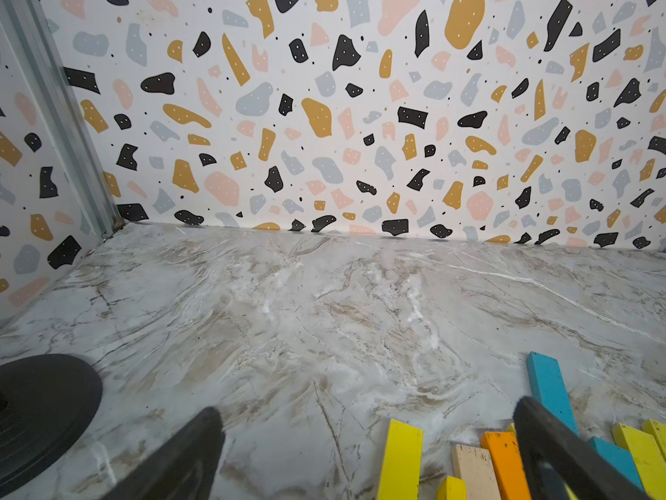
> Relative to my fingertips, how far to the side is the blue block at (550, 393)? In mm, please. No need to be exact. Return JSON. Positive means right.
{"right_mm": 200}
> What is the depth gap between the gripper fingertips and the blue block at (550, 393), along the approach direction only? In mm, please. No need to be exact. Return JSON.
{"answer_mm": 139}
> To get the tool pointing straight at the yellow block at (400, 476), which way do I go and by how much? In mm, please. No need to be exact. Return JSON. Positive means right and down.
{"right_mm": 33, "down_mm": 149}
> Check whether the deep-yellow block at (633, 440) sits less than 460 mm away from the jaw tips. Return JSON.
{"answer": true}
